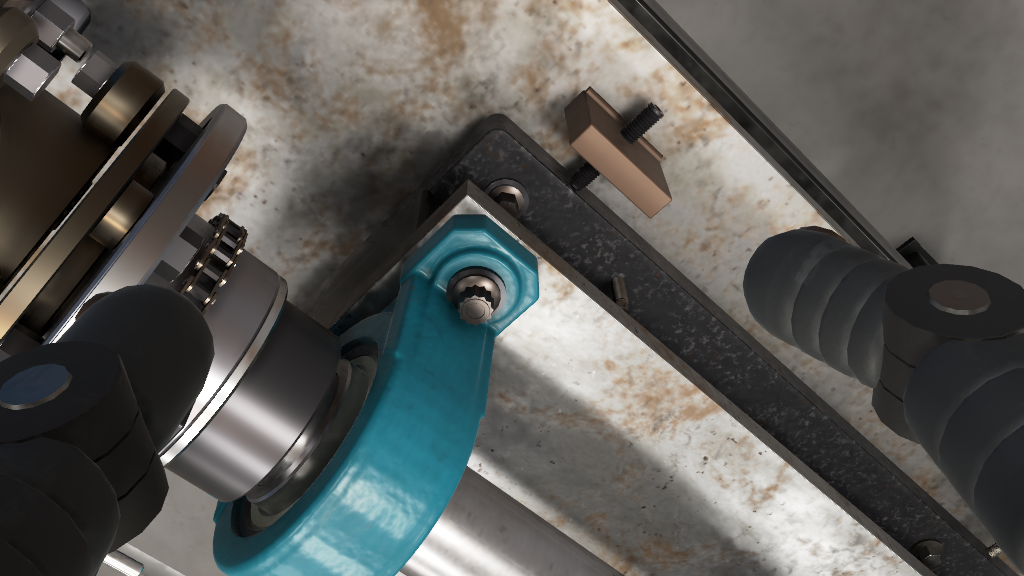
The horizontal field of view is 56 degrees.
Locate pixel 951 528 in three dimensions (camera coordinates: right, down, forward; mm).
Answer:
(452, 247, 995)

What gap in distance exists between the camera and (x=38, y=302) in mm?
468

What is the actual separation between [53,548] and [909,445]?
1.00m

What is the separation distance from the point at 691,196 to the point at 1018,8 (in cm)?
93.2

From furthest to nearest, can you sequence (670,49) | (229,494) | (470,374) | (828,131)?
(828,131)
(670,49)
(470,374)
(229,494)

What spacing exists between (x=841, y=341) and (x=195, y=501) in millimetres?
2008

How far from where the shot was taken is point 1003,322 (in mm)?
107

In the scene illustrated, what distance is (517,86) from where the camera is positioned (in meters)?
0.78

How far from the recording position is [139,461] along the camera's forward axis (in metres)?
0.12

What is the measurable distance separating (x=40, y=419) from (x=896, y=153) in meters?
1.64

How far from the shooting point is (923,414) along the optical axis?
4.15 inches

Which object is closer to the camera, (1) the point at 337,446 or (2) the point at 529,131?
(1) the point at 337,446

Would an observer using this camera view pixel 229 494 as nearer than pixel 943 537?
Yes

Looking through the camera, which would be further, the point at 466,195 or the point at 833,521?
the point at 833,521

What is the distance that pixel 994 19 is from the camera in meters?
1.46

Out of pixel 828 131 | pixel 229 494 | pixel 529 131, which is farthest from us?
pixel 828 131

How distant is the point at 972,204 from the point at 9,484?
174.3 cm

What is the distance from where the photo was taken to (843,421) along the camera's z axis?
950mm

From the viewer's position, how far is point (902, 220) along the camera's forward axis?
1.64m

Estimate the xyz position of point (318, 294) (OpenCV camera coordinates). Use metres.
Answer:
(-0.167, 0.006, 0.834)

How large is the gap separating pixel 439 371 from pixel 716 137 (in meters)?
0.35

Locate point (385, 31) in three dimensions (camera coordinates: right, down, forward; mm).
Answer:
(-99, -200, 755)

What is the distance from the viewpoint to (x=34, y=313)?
469 mm
